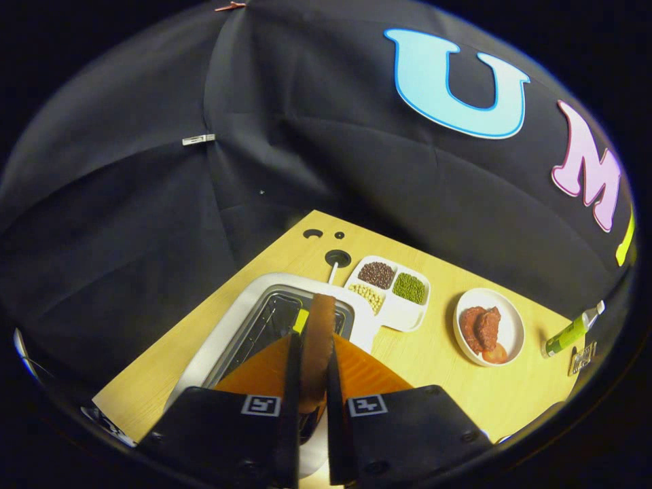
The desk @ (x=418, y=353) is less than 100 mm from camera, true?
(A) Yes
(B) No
B
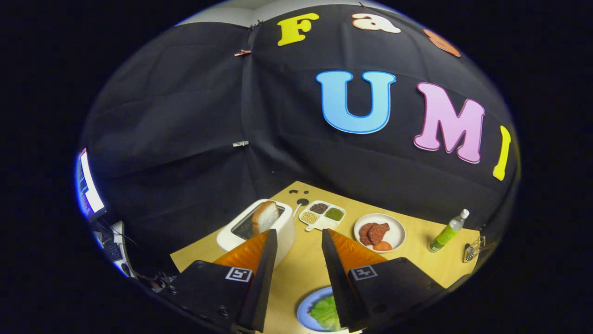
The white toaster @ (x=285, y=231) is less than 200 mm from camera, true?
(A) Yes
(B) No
B
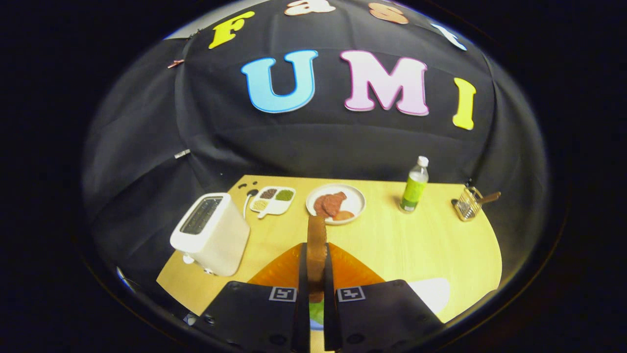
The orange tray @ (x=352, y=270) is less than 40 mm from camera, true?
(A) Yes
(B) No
B
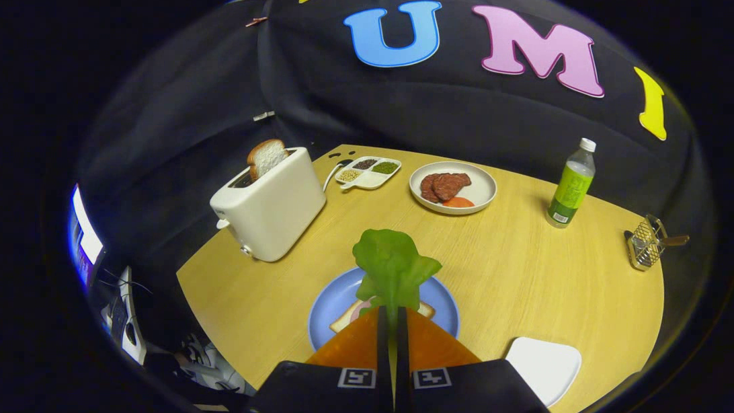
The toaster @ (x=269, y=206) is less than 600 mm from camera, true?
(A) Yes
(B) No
A
